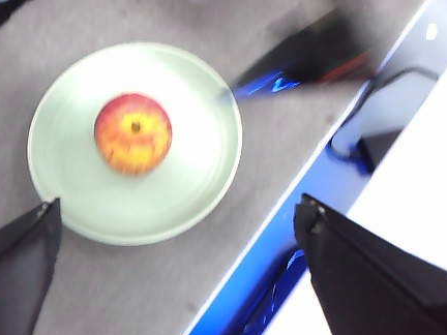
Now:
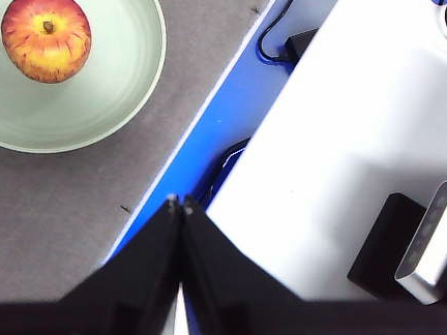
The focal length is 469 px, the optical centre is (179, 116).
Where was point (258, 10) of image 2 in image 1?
[333, 119]
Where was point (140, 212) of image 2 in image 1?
[205, 314]
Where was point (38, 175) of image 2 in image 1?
[111, 264]
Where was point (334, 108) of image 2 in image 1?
[412, 224]
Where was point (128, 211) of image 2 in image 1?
[194, 310]
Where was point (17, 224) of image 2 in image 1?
[85, 312]
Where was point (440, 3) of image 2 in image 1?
out of view
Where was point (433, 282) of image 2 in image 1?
out of view
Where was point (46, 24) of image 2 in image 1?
[134, 125]
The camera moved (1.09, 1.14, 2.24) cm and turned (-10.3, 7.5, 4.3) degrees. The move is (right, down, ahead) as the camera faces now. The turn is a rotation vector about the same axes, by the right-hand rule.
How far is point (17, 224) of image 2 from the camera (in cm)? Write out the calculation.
In image 1: (85, 312)
Lens distortion: small
Corrected for the turn = (85, 312) rotated by (10.3, -7.5, -4.3) degrees = (38, 232)
Disparity in x = 38 - 17 = 21 px
Pixels from centre = 38 - 179 = -141 px
Depth = (focal length * move right - pixels from centre * move ahead) / disparity = (469 * 1.09 - (-141) * 2.24) / 21 = (511.21 - (-315.84)) / 21 = 827.05 / 21 = 39.4 cm
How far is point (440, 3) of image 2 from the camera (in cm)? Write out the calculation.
In image 1: out of view, so can't triangulate
Depth: about 45.1 cm
